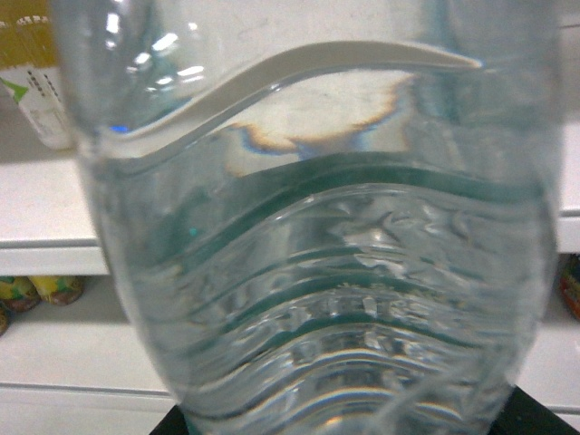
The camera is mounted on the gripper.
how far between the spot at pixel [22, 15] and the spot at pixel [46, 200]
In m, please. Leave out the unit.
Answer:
0.181
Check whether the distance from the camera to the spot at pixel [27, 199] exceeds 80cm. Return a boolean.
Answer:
false
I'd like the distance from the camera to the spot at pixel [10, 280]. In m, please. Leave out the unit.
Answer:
0.619
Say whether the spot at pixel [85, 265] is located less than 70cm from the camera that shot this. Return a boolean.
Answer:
true
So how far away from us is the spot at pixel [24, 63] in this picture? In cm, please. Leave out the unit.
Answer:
37.9
